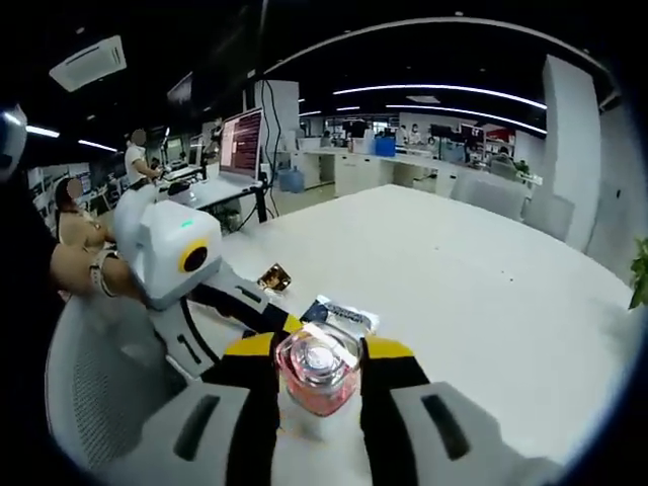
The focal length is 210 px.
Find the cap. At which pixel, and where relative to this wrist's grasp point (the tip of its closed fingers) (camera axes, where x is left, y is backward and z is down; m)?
[319,367], offset (0.013, 0.034, 0.007)

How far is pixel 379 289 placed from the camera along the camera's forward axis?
37.7 centimetres

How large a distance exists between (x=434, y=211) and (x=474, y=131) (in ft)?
14.308

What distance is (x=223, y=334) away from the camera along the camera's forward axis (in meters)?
0.286

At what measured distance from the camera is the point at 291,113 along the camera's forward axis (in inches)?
170.95

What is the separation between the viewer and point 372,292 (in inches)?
14.62

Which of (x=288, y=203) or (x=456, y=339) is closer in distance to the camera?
(x=456, y=339)

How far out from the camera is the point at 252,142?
574 millimetres

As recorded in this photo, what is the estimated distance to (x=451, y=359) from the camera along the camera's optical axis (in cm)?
22.5

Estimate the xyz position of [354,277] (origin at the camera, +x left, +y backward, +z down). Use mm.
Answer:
(-64, -411, 69)

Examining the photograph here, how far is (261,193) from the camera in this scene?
2.601 feet

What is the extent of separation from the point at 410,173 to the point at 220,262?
3.421 metres

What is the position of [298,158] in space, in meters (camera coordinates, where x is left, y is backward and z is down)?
(0.426, -3.607, -1.512)

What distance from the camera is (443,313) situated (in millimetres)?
305

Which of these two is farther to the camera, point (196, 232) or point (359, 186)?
point (359, 186)

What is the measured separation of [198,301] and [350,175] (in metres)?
2.926

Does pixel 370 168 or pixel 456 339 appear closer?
pixel 456 339

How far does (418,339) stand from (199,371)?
281mm
